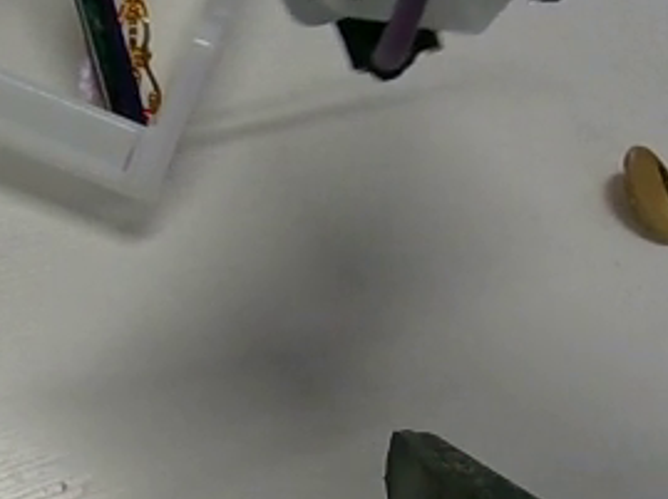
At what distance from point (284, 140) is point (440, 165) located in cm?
8.1

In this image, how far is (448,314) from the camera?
1.495 feet

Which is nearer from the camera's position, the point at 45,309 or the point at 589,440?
the point at 45,309

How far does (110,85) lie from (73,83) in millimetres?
38

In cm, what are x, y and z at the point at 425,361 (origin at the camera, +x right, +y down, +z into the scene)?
(3.9, 4.9, 43.8)

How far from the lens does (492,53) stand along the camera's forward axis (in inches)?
21.97

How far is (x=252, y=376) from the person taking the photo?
40.1 cm

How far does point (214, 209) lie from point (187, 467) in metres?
0.12

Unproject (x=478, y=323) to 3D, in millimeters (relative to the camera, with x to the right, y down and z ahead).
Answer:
(64, 34, 459)

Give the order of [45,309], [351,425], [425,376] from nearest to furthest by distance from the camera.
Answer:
[45,309] < [351,425] < [425,376]

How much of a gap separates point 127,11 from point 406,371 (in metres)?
0.20

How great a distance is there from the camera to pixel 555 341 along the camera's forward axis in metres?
0.47

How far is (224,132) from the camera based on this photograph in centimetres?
46.2

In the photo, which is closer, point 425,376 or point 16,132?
point 16,132

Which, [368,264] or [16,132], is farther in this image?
[368,264]

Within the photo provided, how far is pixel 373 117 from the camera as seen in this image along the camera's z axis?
502 mm

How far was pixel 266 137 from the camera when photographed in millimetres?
470

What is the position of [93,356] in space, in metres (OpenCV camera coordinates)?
(-0.096, 0.042, 0.379)

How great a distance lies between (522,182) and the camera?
20.31 inches

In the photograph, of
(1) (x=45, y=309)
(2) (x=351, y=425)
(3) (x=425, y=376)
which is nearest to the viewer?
(1) (x=45, y=309)

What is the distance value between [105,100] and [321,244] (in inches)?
4.55

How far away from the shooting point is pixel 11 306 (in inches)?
14.80

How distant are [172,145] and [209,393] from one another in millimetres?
101
